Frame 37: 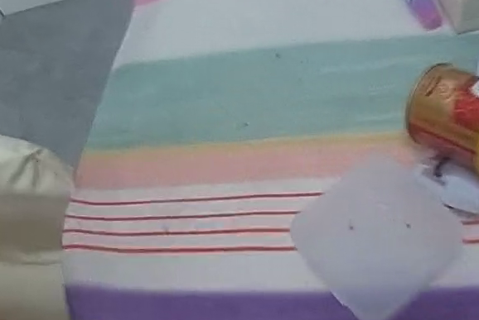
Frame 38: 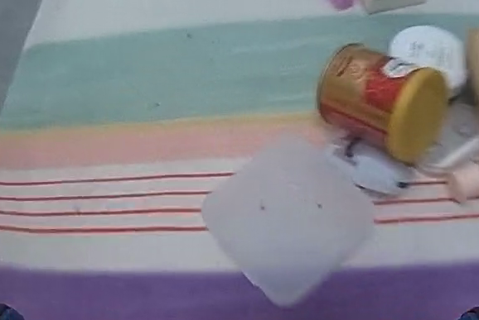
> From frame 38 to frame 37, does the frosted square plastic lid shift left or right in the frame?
right
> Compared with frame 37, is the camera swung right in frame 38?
yes
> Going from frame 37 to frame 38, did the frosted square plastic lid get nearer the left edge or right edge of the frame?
left edge
